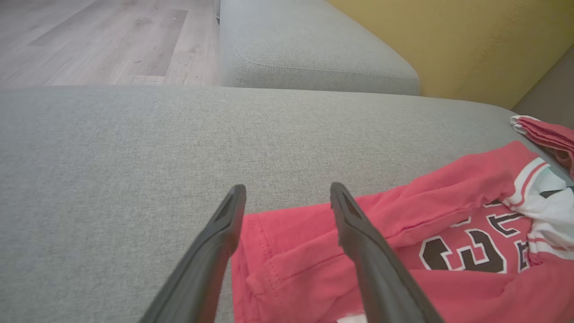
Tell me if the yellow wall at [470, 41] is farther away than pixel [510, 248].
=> yes
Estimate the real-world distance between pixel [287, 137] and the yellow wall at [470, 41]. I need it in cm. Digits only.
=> 63.6
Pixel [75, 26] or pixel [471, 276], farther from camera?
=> pixel [75, 26]
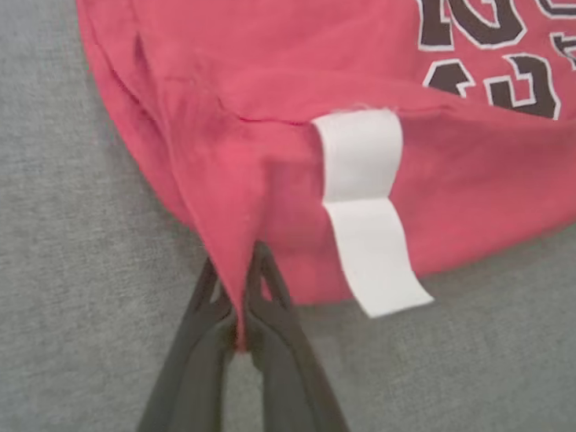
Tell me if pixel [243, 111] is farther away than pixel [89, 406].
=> yes
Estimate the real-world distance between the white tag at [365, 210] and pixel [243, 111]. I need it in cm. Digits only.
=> 5.3
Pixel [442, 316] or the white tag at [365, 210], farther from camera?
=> pixel [442, 316]
